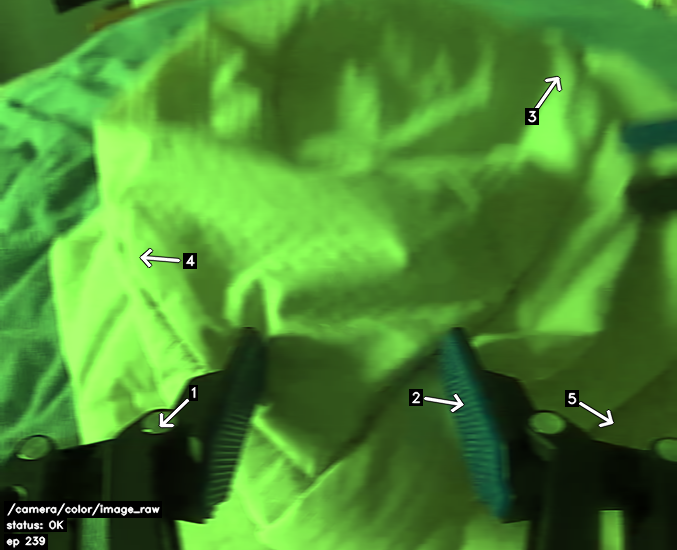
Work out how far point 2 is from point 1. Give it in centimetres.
6.7 cm
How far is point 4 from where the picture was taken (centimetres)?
13.9 cm
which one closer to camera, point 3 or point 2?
point 2
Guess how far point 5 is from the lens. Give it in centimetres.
17.4 cm
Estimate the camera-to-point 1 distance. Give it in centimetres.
7.5 cm
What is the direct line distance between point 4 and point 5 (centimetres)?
21.4 cm
